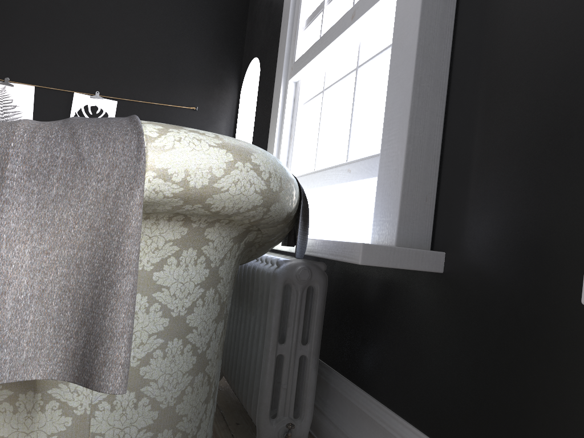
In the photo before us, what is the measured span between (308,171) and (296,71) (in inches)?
25.8

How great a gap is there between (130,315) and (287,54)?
104 inches

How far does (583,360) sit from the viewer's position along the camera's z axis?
1.10m

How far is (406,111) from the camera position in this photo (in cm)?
168

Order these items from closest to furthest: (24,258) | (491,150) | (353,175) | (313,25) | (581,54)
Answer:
(24,258) < (581,54) < (491,150) < (353,175) < (313,25)

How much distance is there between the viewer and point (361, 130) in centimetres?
226

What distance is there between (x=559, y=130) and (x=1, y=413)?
145cm

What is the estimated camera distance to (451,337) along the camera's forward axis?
1.54 m

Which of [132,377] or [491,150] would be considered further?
[491,150]

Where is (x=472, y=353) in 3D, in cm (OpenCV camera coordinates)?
(51, 36, 144)

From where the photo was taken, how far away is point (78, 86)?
4940 mm

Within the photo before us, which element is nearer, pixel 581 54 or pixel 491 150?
pixel 581 54

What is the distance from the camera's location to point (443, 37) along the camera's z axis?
1695mm

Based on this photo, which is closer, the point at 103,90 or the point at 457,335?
the point at 457,335

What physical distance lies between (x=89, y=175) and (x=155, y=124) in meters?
0.20

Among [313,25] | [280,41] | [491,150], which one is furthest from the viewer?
[280,41]

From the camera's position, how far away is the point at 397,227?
1.65 m

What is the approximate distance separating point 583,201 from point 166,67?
477 centimetres

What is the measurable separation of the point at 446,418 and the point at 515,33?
44.7 inches

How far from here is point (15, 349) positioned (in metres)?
0.92

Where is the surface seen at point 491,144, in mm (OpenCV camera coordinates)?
(579, -247, 1465)

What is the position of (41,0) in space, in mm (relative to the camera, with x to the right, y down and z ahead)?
(-2393, -2179, 4827)

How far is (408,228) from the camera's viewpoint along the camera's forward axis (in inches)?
65.4
